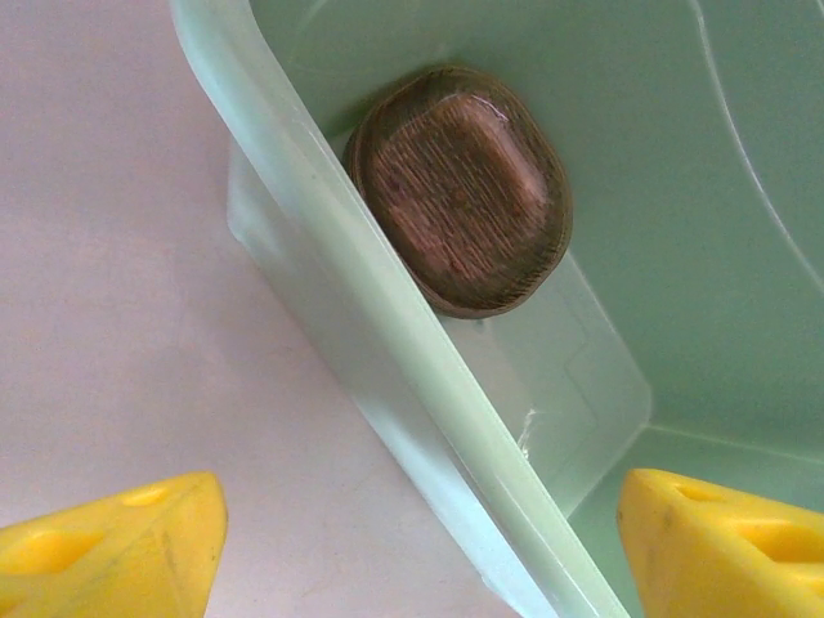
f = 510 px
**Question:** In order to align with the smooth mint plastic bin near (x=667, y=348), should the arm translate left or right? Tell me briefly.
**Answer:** Confirmed: right.

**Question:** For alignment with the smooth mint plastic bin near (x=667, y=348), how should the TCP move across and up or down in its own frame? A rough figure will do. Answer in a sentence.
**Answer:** It's 19 cm right and 12 cm down in the gripper's frame.

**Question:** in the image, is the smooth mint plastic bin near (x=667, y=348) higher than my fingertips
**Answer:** Yes.

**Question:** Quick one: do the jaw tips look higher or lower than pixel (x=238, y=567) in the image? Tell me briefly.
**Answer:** The jaw tips are higher in the image.

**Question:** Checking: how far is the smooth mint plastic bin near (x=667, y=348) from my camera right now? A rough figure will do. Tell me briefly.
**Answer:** Close to 37 cm.

